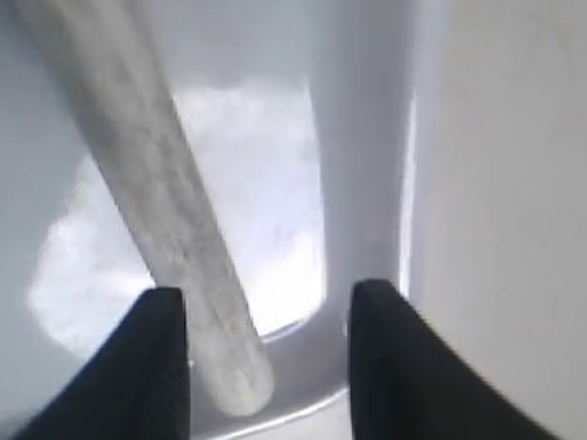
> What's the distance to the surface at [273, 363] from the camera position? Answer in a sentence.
The surface at [273, 363] has a depth from the camera of 19.1 centimeters.
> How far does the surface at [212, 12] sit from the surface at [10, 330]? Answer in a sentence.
The real-world distance between the surface at [10, 330] and the surface at [212, 12] is approximately 7.7 centimeters.
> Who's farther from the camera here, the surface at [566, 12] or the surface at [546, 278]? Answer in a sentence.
Checking the surface at [566, 12] against the surface at [546, 278], the farther from the camera turns out to be the surface at [546, 278].
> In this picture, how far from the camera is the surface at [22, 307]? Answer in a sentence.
The camera sees the surface at [22, 307] at a depth of 15.5 centimeters.
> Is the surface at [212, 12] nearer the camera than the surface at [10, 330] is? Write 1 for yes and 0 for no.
1
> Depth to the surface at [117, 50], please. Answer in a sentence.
From the lens, the surface at [117, 50] is about 11.5 centimeters away.
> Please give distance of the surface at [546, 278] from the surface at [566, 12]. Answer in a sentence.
As the crow flies, the surface at [546, 278] to the surface at [566, 12] is 8.3 centimeters.
